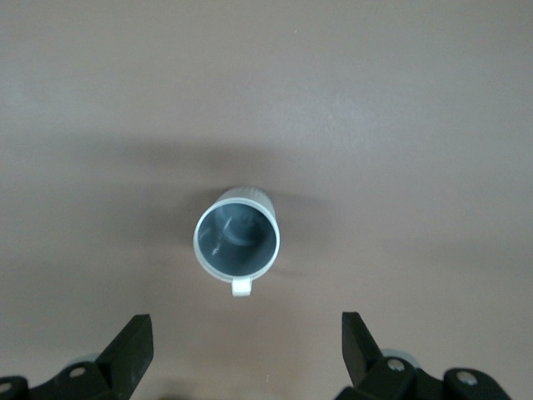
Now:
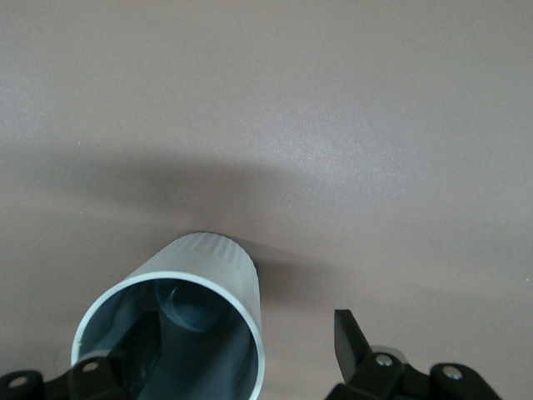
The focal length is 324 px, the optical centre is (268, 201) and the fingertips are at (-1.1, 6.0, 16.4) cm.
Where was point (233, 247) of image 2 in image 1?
[259, 192]
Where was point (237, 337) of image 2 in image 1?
[268, 239]
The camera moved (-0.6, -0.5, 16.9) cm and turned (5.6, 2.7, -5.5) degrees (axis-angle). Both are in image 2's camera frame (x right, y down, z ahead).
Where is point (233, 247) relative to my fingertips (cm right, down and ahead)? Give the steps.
In image 1: (259, 192)
Lens distortion: small
With the camera's turn undone = (259, 192) rotated by (-5.6, -2.7, 5.5) degrees = (243, 222)
Disparity in y = 222 - 247 = -25 px
Pixels from centre = 222 - 201 = 21 px
Depth = (focal length * move down - pixels from centre * move ahead) / disparity = (324 * (-0.5) - 21 * 16.9) / (-25) = (-162 - 354.9) / (-25) = -516.9 / (-25) = 20.7 cm
Right of the camera = (x - centre x) * depth / focal length = (233 - 268) * 20.7 / 324 = -2.2 cm
Down from the camera = (y - centre y) * depth / focal length = (247 - 201) * 20.7 / 324 = 2.9 cm
Offset = (right, down, depth) - fingertips = (-2.2, 2.9, 20.7) - (-1.1, 6.0, 16.4) = (-1.1, -3.1, 4.3) cm
Between the fingers? no
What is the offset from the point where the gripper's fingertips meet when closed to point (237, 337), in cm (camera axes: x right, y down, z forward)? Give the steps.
In image 1: (268, 239)
Lens distortion: small
With the camera's turn undone = (268, 239) rotated by (-5.6, -2.7, 5.5) degrees = (247, 271)
Disparity in y = 271 - 337 = -66 px
Pixels from centre = 271 - 201 = 70 px
Depth = (focal length * move down - pixels from centre * move ahead) / disparity = (324 * (-0.5) - 70 * 16.9) / (-66) = (-162 - 1183) / (-66) = -1345 / (-66) = 20.4 cm
Right of the camera = (x - centre x) * depth / focal length = (237 - 268) * 20.4 / 324 = -2.0 cm
Down from the camera = (y - centre y) * depth / focal length = (337 - 201) * 20.4 / 324 = 8.6 cm
Offset = (right, down, depth) - fingertips = (-2.0, 8.6, 20.4) - (-1.1, 6.0, 16.4) = (-0.9, 2.6, 4.0) cm
Between the fingers? no
